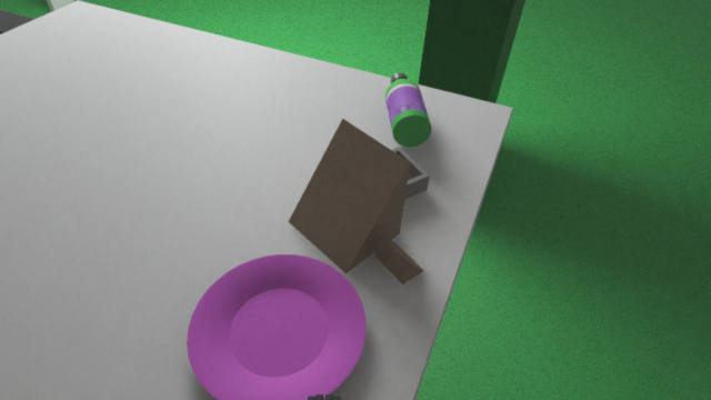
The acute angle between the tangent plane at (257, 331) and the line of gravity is 90 degrees.
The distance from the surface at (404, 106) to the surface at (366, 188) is 8.2 inches.
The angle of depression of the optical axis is 45 degrees.
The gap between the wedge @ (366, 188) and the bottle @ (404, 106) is 4.7 inches.
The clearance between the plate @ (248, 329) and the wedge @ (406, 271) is 2.1 inches.
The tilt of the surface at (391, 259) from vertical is 0 degrees.
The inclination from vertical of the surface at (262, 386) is 68 degrees.
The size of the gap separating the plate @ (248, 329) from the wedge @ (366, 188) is 0.7 inches.
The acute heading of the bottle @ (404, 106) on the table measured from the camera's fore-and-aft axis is 6 degrees.
